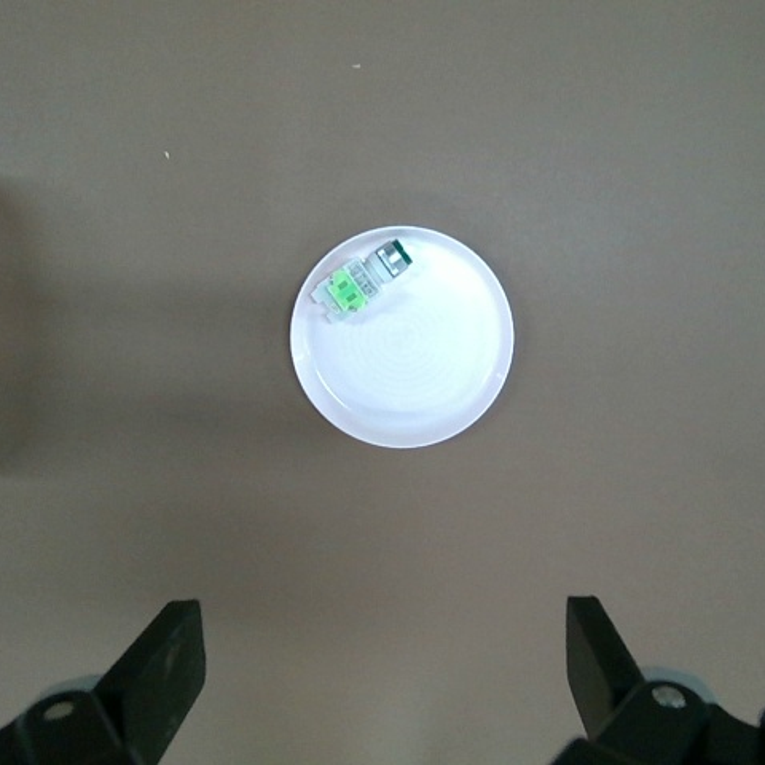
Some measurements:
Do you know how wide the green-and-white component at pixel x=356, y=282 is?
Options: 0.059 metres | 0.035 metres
0.035 metres
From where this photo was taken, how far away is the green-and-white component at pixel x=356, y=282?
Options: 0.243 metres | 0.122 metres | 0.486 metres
0.486 metres
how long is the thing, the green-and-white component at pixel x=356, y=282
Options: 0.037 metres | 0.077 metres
0.077 metres
